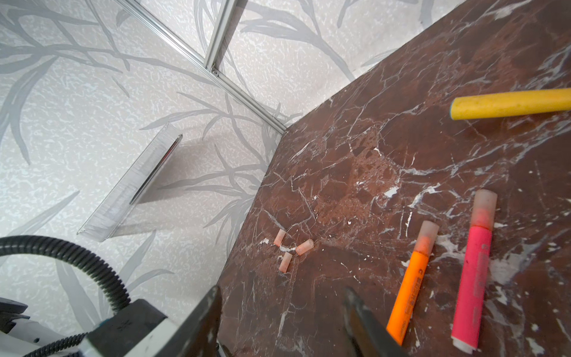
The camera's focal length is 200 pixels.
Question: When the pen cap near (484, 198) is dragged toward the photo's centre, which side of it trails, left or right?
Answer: Right.

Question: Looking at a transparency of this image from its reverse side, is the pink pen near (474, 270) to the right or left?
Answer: Left.

